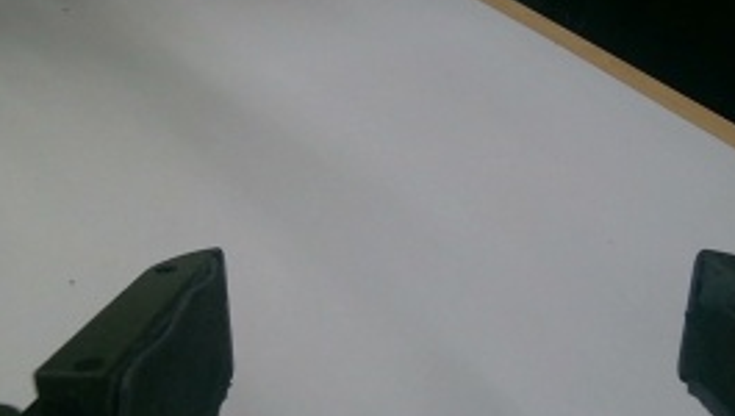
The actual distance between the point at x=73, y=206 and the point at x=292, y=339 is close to 9.3 cm.
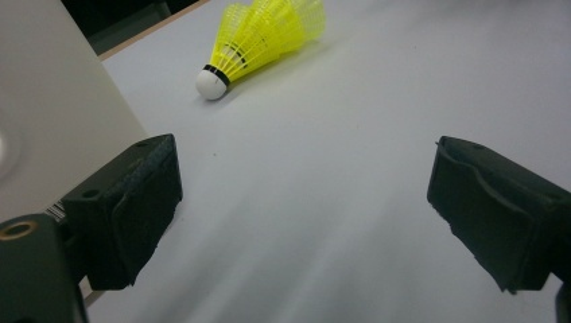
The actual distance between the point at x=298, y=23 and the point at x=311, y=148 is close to 14.0 cm.
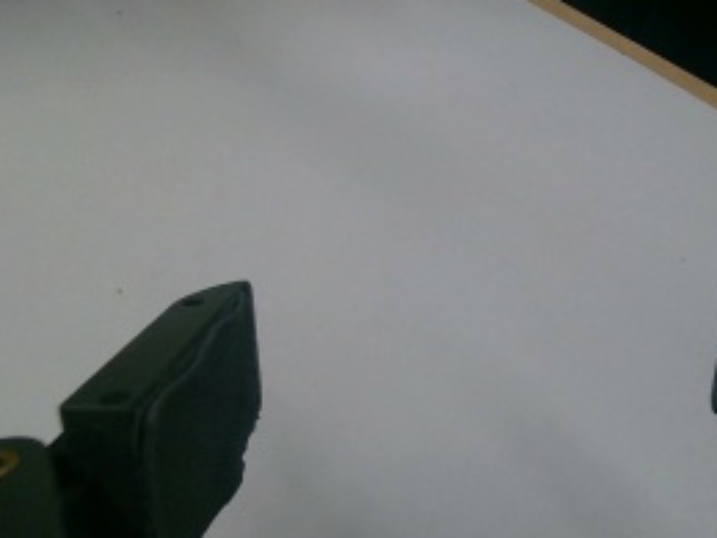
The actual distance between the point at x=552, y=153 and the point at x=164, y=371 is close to 25.7 cm.
